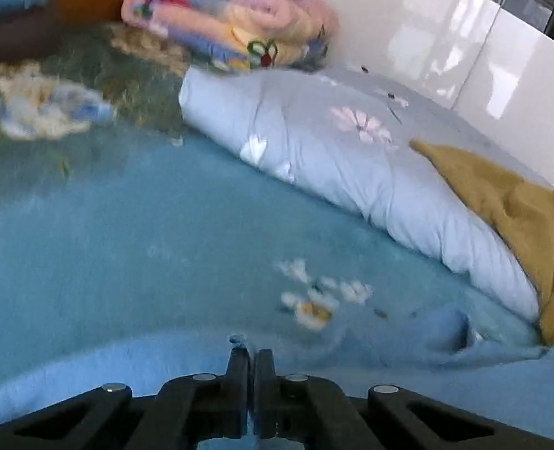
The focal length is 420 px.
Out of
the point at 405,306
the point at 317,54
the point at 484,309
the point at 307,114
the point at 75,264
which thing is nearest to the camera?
the point at 75,264

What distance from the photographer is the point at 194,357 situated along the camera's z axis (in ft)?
0.601

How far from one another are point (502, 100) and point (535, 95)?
0.495 ft

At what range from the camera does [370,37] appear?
5.030ft

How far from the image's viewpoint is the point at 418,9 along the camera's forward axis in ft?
4.679

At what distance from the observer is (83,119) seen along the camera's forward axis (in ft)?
1.413

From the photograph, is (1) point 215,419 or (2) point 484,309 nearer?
(1) point 215,419

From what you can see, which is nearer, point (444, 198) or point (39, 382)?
point (39, 382)

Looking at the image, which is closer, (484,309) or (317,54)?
(484,309)

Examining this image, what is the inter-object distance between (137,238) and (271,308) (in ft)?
0.365

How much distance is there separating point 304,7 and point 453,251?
2.906 ft

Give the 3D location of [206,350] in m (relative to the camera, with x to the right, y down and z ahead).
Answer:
(-0.033, 0.059, 0.188)

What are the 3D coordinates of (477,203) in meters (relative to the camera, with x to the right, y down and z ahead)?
(0.251, -0.031, 0.479)

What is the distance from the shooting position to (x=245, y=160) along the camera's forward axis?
0.458 metres

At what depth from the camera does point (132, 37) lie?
0.815 metres

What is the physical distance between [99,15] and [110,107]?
557mm

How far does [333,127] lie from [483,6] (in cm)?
133.8

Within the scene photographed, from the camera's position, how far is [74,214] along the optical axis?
0.290 metres

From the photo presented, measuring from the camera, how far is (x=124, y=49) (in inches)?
28.06

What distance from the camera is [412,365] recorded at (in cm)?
26.0

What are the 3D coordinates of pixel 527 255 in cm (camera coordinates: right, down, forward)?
(27.8, 2.9, 40.1)

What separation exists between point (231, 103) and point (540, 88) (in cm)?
149.9

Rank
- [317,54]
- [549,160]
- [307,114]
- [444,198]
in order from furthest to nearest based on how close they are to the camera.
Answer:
[549,160]
[317,54]
[307,114]
[444,198]
